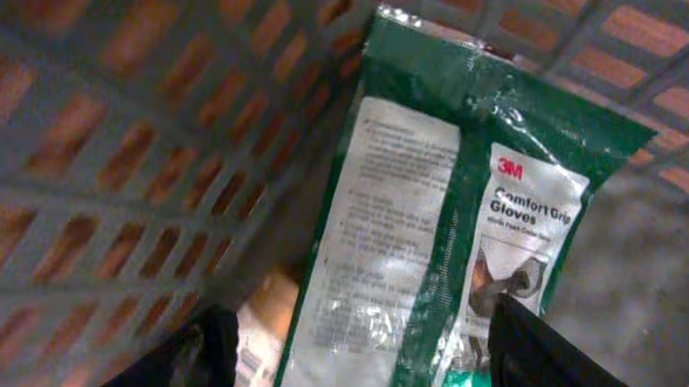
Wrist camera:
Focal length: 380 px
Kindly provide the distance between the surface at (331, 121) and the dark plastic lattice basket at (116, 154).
approximately 13.1 centimetres
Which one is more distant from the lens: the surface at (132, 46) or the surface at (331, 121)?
the surface at (331, 121)
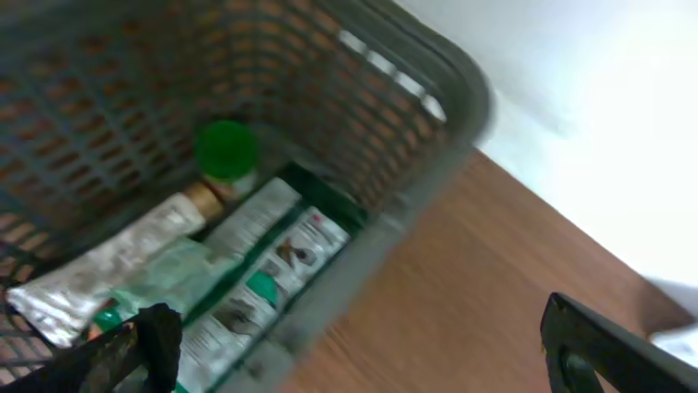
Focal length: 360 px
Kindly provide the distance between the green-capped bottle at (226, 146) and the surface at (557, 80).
approximately 44.5 centimetres
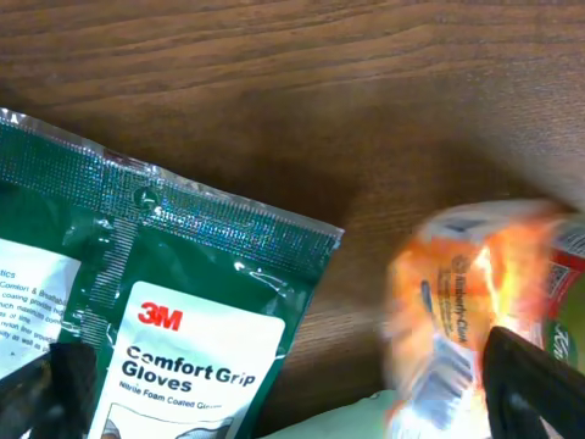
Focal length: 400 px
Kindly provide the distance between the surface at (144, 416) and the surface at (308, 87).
approximately 14.1 centimetres
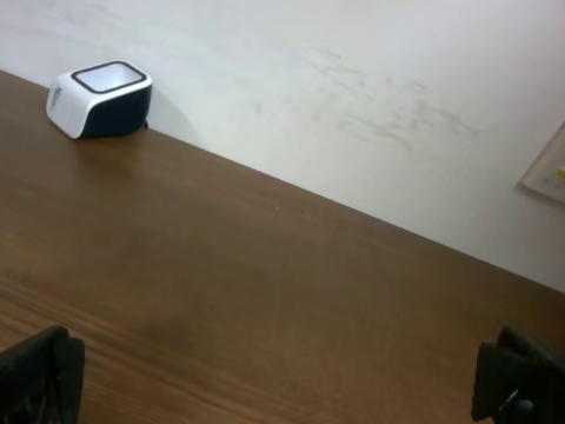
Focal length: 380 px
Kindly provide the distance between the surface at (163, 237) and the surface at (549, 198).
approximately 58.9 centimetres
